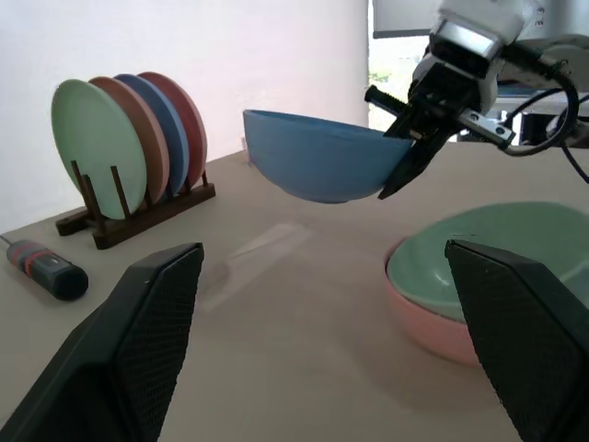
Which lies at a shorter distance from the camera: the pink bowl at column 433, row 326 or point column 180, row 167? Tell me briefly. Looks like the pink bowl at column 433, row 326.
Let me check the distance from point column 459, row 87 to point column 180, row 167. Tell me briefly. About 15.1 in, straight-line.
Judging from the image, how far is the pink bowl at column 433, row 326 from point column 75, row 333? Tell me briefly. Around 8.7 in.
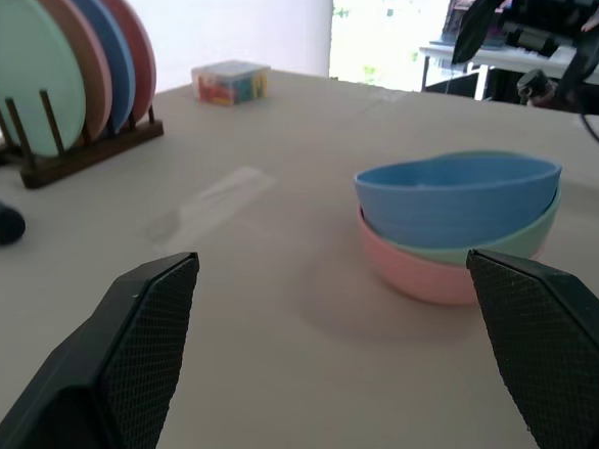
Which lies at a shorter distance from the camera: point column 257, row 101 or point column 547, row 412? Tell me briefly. Looks like point column 547, row 412.
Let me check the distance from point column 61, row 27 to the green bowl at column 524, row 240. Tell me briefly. About 19.0 in, straight-line.
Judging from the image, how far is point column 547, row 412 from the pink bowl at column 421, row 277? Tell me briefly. Around 7.9 in.
